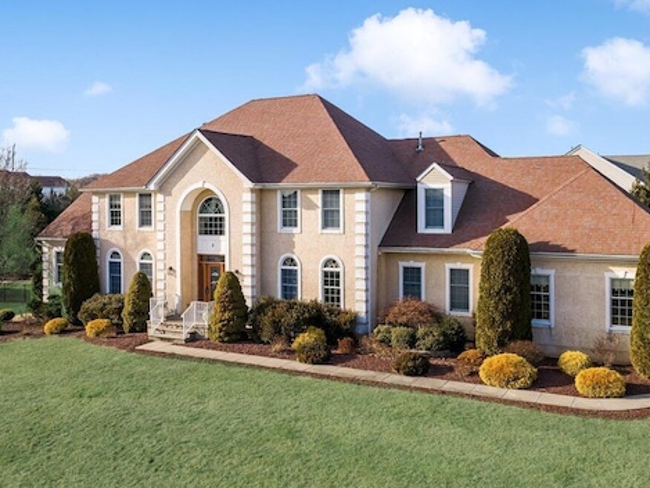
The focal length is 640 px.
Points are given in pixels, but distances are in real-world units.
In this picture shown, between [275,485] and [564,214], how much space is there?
1516 centimetres

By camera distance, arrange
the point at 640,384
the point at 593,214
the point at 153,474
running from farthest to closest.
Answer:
the point at 593,214 → the point at 640,384 → the point at 153,474

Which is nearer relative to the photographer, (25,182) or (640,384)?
(640,384)

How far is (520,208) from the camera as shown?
25.5 metres

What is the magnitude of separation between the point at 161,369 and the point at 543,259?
1381cm

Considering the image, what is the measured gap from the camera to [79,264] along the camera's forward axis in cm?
3076

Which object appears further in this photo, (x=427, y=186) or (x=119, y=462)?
(x=427, y=186)

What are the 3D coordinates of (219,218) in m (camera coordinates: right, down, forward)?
(-4.60, -1.11, 28.24)

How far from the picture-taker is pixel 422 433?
51.3ft

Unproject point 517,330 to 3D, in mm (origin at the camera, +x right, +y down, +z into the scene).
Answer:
(6479, 2913, 21399)

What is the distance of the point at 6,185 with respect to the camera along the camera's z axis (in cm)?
4673

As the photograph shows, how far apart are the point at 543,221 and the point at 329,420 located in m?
11.7

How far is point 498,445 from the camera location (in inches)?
578

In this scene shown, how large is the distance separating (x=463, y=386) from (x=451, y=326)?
430 cm

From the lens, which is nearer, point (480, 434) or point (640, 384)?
point (480, 434)

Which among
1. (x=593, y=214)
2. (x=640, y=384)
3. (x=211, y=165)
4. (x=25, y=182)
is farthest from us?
(x=25, y=182)

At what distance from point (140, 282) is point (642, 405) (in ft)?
66.4

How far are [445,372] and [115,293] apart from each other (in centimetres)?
1796

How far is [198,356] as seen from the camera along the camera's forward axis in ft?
76.8

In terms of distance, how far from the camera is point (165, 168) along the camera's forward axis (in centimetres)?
2814

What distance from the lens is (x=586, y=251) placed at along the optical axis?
21419 millimetres

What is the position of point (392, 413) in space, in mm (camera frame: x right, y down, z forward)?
(1819, 4544, 17035)

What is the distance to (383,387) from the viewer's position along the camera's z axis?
63.7ft
